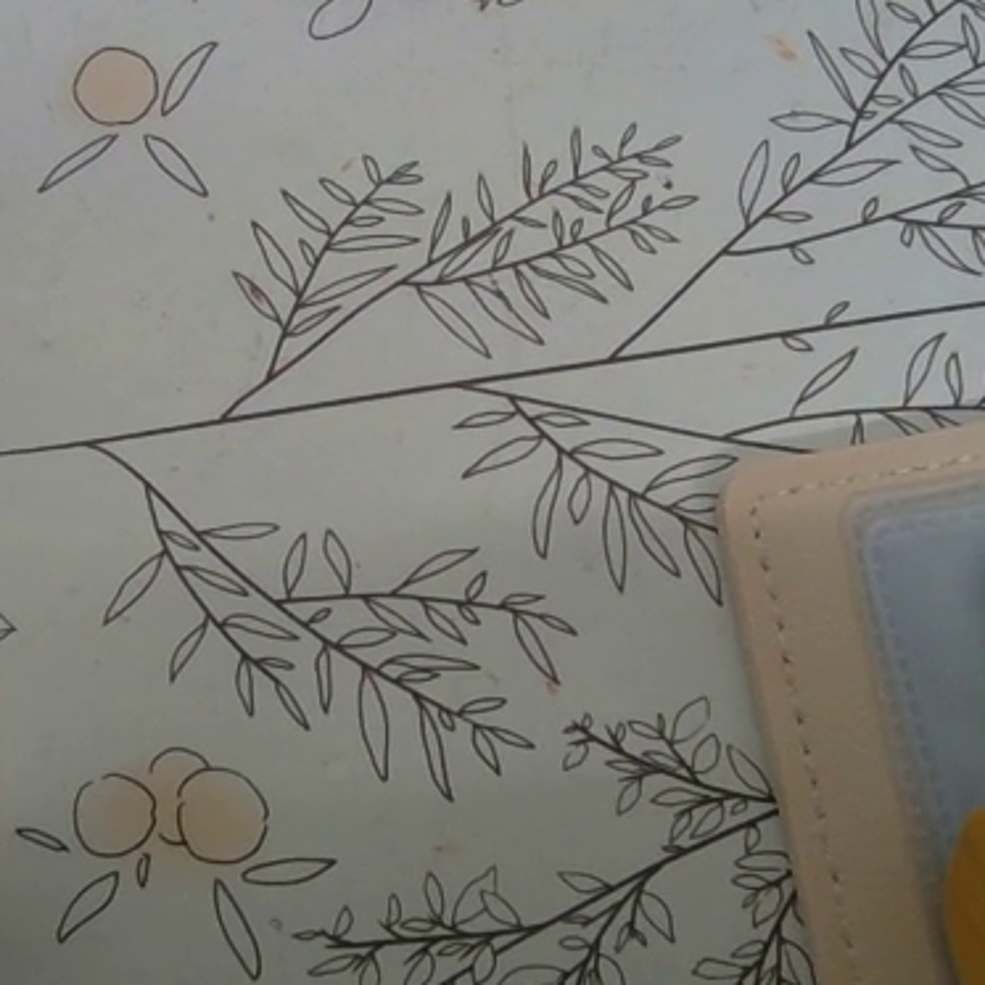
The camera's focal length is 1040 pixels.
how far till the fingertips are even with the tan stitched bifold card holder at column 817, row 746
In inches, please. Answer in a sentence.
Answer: Along where the gripper points, the separation between its tips and the tan stitched bifold card holder at column 817, row 746 is 0.4 in.
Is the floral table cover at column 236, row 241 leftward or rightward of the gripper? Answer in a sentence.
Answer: From the hand's current position, the floral table cover at column 236, row 241 is to the left.
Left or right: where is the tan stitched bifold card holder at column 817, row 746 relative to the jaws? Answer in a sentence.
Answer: Horizontally, the tan stitched bifold card holder at column 817, row 746 is offset from the gripper to the right.
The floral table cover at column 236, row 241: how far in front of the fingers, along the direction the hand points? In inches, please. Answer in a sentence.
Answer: The along-axis distance from the fingertips to the floral table cover at column 236, row 241 works out to 1.6 in.
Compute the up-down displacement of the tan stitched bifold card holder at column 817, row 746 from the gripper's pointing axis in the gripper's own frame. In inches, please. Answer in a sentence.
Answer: To bring the jaws onto the tan stitched bifold card holder at column 817, row 746 vertically in the wrist view, the gripper should travel 0.2 in up.
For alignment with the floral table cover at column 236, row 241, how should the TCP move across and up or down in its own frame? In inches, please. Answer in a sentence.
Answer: The sideways and vertical offset from the gripper's axis to the floral table cover at column 236, row 241 is 0.8 in left and 1.9 in up.
